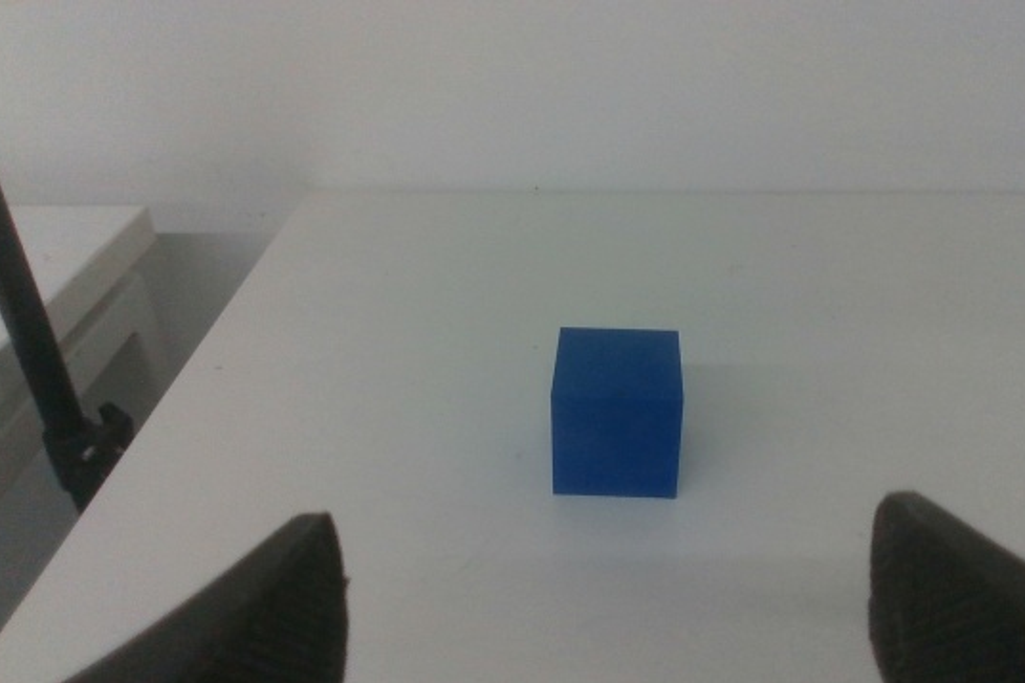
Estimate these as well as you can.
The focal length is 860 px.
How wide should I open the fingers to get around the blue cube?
4.9 centimeters wide.
